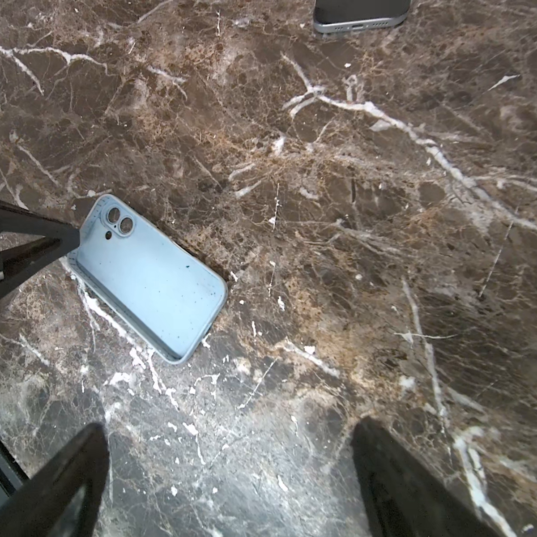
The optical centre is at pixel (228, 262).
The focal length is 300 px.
- How is the phone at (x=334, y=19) positioned relative to the gripper's fingertips? Answer with x, y, z in cm, where the camera axes are x right, y down, z forward.
= (8.2, -23.2, 14.1)
